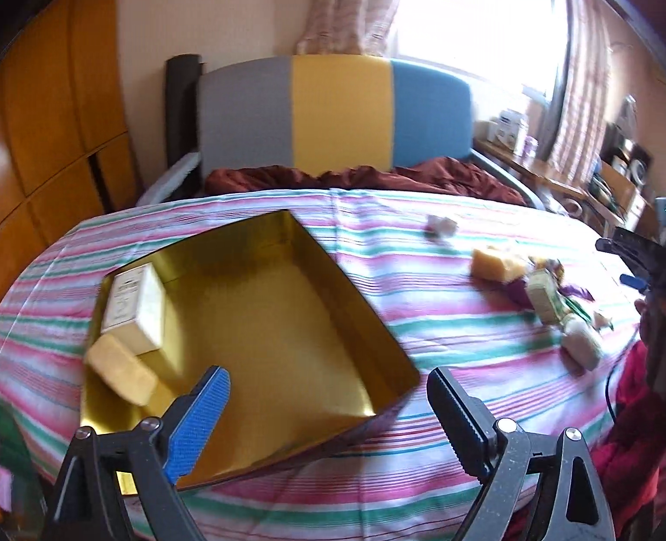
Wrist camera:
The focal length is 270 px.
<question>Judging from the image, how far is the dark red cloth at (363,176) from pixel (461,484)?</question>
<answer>Approx. 21.1 in.</answer>
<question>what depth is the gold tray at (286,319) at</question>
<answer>Approx. 10.6 in.</answer>
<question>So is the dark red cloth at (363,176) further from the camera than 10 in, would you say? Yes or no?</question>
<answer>Yes.</answer>
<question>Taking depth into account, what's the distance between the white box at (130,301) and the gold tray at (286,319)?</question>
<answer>Approx. 6.8 in.</answer>
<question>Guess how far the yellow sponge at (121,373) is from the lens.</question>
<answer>Approx. 6.1 in.</answer>
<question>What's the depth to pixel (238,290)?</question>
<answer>Approx. 11.9 in.</answer>
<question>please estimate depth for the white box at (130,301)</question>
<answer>Approx. 8.6 in.</answer>
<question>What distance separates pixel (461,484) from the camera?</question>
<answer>Approx. 5.6 in.</answer>
